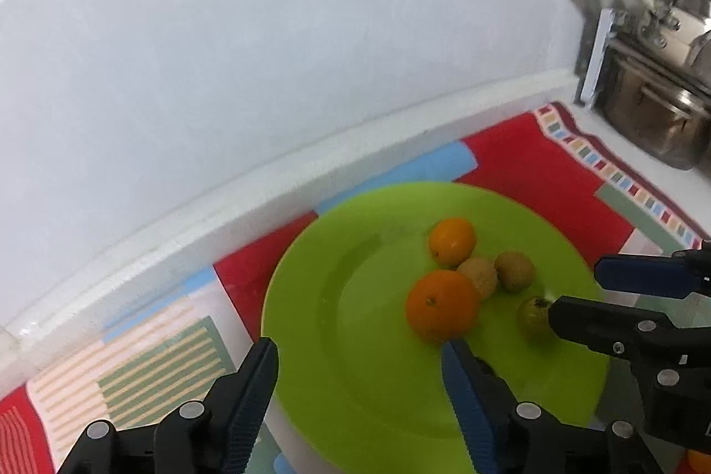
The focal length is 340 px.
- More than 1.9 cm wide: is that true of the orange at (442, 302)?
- yes
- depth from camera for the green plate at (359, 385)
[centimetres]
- The depth is 18.0 cm.
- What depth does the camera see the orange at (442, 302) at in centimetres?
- Around 18.1 cm.
